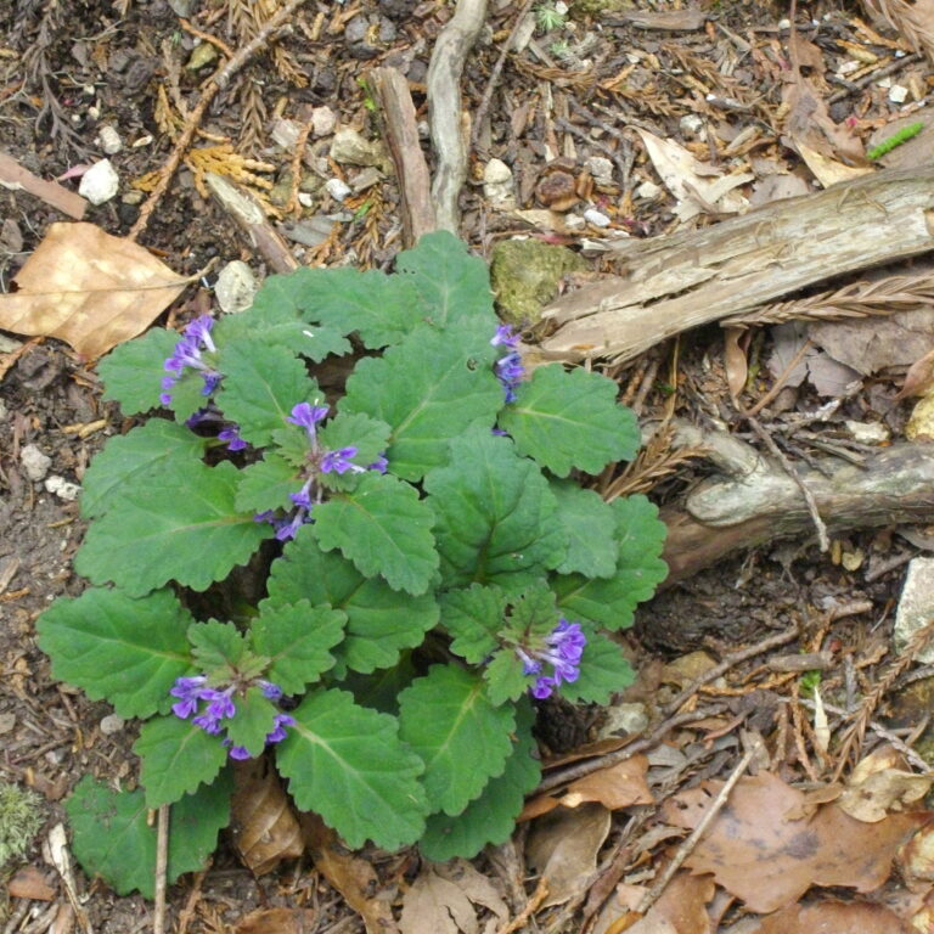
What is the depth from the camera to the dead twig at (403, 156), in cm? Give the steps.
Opposite edges: (387, 66), (422, 235)
Physical span across the view ≈ 4.9 cm
Apparent span = √((422 - 387)² + (235 - 66)²) = 173 px
Focal length ≈ 3340 px
Distance from the camera = focal length × physical span / apparent span = 3340 × 4.9 / 173 = 94.6 cm
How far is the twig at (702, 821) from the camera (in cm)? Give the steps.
Opposite edges: (758, 742), (638, 917)
Physical span across the view ≈ 5.4 cm
Apparent span = √((758 - 638)² + (917 - 742)²) = 212 px
Distance from the camera = focal length × physical span / apparent span = 3340 × 5.4 / 212 = 85.1 cm
